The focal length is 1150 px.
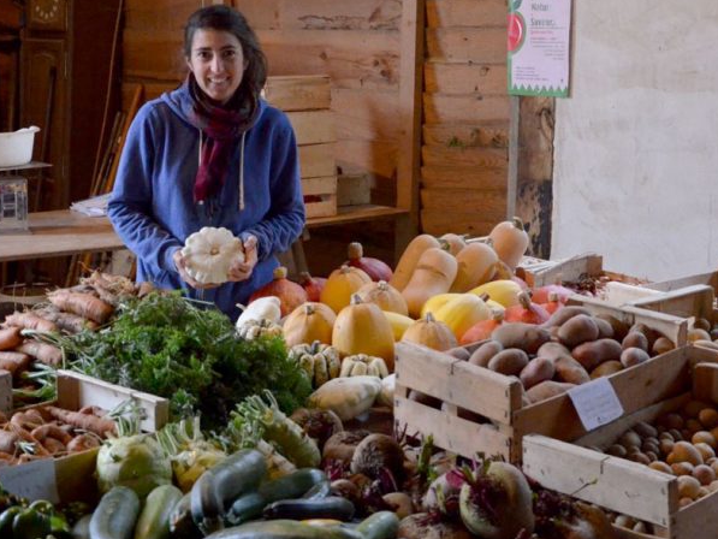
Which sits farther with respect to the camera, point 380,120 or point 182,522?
point 380,120

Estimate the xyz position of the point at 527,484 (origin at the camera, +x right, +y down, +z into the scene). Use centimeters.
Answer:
(29, 37, 199)

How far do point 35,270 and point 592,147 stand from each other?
4.31 metres

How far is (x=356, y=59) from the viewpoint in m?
6.15

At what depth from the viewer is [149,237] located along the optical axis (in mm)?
3651

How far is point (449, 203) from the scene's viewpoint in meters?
5.94

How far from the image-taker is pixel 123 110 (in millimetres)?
7647

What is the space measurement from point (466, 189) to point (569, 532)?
395 centimetres

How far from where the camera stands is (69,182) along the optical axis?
747cm

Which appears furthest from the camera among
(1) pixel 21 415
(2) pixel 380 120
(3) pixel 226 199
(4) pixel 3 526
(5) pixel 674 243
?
(2) pixel 380 120

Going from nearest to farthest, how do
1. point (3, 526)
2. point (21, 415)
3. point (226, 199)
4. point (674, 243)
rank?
point (3, 526), point (21, 415), point (226, 199), point (674, 243)

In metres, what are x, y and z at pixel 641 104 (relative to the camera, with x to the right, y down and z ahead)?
(1.13, -0.66, 4.62)

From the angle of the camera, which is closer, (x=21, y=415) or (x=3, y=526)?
(x=3, y=526)

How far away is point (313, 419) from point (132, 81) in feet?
17.6

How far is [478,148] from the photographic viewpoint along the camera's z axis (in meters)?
5.75

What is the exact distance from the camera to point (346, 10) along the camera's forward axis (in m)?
6.16

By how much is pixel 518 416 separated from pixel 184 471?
68 centimetres

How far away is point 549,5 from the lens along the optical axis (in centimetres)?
492

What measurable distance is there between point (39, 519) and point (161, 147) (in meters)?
2.14

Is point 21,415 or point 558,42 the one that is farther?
point 558,42

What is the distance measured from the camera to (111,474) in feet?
6.77

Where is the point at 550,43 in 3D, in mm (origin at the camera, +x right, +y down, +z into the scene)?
(815, -961, 4940)

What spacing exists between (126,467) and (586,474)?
86 cm
